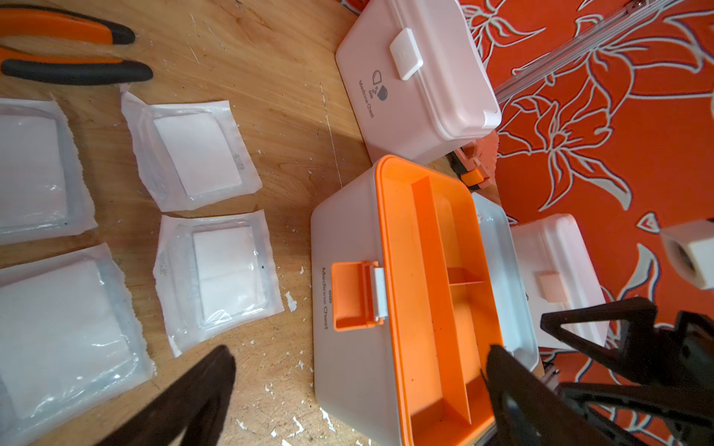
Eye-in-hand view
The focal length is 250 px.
[request] displacement to the pliers, fingertip origin, gripper axes
[reply] 207 mm left, then 94 mm up, then 165 mm forward
